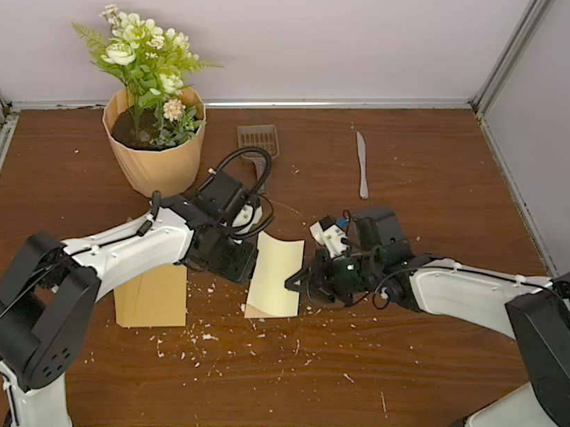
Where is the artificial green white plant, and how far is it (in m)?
(154, 70), 0.878 m
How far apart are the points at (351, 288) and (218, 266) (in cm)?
21.0
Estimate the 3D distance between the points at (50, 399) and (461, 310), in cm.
48.9
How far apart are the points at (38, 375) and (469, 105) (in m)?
1.19
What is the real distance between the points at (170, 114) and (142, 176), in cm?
13.2
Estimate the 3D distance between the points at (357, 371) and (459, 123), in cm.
67.7
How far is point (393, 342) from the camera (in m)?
0.87
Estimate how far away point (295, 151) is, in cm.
112.9
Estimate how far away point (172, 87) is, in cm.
90.8
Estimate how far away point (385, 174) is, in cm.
111.1
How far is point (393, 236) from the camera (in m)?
0.74
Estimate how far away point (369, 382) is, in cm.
83.4
